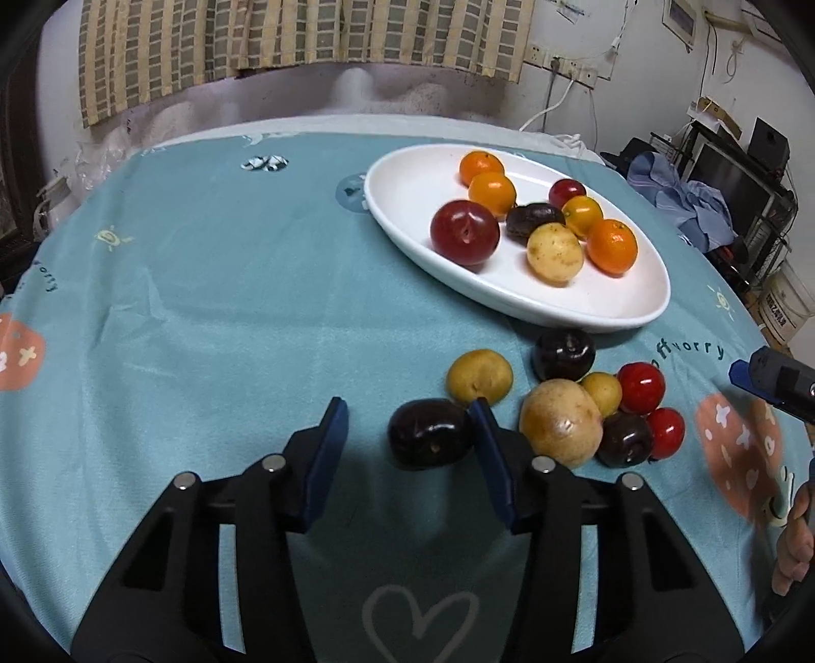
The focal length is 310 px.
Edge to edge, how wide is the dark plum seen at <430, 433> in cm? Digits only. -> 3.0
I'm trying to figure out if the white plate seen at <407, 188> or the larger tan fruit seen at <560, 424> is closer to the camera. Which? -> larger tan fruit
